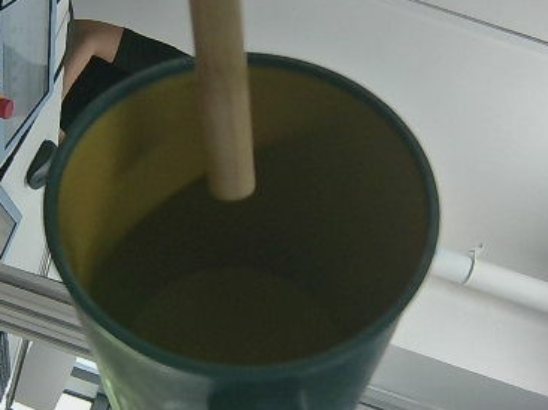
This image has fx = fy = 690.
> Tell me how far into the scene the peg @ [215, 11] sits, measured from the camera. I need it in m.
Approx. 0.116 m.
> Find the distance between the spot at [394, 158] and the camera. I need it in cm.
Approx. 14.6 cm.
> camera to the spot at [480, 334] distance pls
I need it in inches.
Approx. 109.4 in.
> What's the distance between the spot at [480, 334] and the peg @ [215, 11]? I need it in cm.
Approx. 282.9 cm.
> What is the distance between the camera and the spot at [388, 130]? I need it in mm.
Approx. 144 mm.
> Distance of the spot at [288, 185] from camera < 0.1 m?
No.
